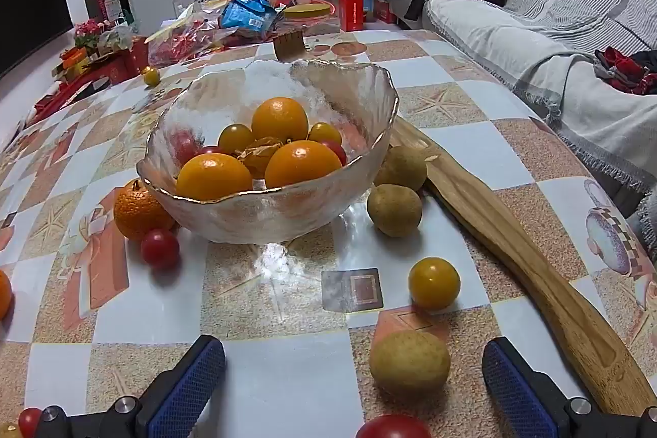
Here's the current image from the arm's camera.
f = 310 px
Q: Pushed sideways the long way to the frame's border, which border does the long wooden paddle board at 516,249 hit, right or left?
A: left
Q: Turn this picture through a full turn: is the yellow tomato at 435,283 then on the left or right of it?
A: right
